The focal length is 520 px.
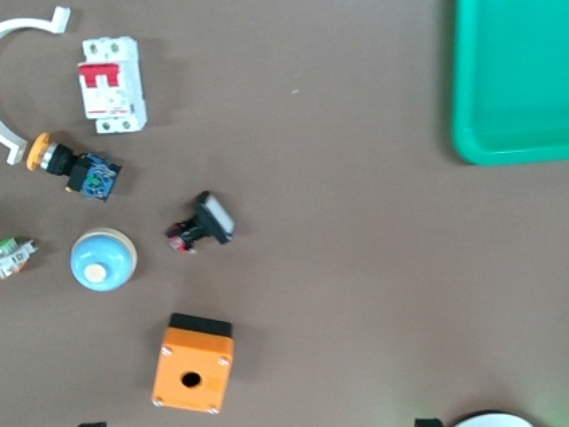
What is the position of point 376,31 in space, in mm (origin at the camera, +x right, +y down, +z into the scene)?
(86, -168, 488)

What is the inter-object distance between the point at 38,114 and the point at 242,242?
0.760ft

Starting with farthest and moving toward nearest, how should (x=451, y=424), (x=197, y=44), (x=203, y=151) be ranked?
(x=451, y=424) → (x=203, y=151) → (x=197, y=44)

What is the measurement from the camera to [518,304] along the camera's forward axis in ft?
1.945

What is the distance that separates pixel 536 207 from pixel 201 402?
0.414 metres

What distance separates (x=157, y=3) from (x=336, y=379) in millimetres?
449

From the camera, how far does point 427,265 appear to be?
0.571 metres

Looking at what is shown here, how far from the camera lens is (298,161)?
1.727ft

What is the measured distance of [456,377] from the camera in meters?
0.625

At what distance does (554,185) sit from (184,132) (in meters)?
0.389

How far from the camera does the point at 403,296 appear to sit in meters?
0.583

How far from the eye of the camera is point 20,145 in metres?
0.494

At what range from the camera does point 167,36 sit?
48.2 cm

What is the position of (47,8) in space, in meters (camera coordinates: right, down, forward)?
(-0.209, -0.181, 0.470)

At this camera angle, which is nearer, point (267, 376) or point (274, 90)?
point (274, 90)

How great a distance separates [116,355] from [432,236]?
1.252ft

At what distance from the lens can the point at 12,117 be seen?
50.0 centimetres

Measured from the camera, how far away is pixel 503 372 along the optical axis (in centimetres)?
62.5

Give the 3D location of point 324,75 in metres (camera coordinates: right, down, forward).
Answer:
(0.038, -0.130, 0.499)

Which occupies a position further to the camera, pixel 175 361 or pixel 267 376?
pixel 267 376

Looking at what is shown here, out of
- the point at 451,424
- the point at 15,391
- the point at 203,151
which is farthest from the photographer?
the point at 451,424

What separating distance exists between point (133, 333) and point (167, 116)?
249 mm

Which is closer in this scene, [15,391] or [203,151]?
[203,151]
